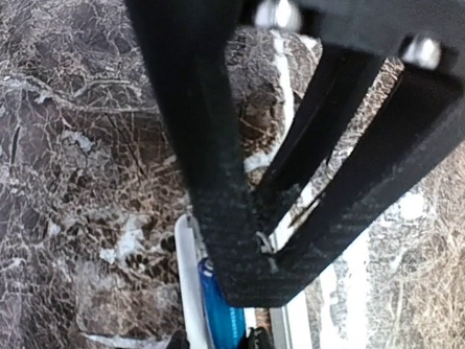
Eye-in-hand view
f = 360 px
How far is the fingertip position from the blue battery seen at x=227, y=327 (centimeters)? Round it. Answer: 1
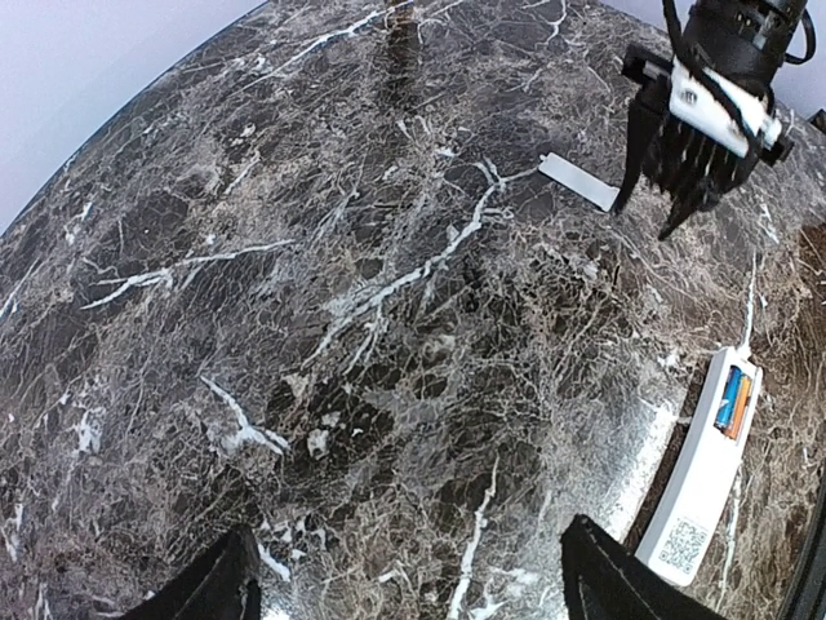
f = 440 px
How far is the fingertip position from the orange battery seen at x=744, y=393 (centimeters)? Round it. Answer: 25
